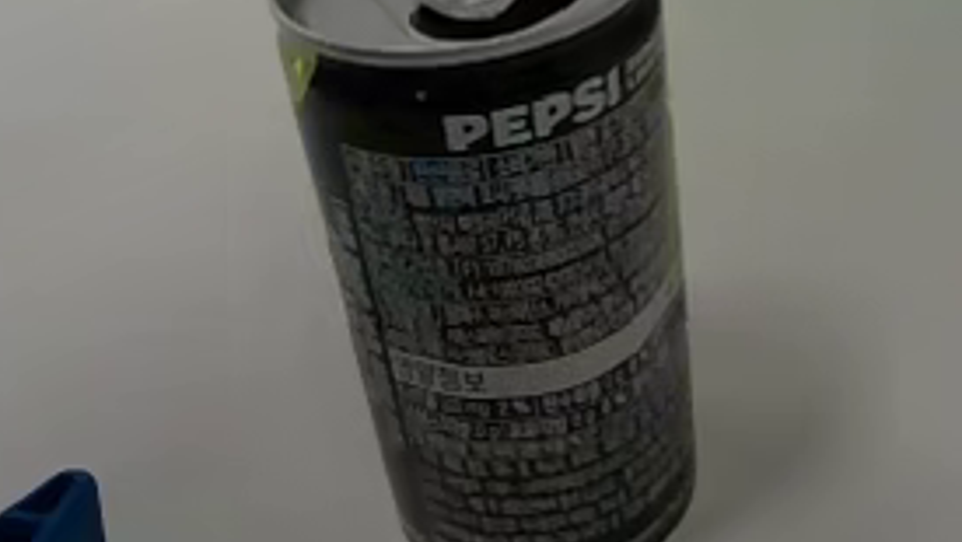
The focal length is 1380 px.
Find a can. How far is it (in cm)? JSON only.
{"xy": [487, 134], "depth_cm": 16.8}
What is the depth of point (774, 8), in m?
0.372
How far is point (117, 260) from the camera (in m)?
0.303
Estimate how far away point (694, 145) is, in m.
0.321
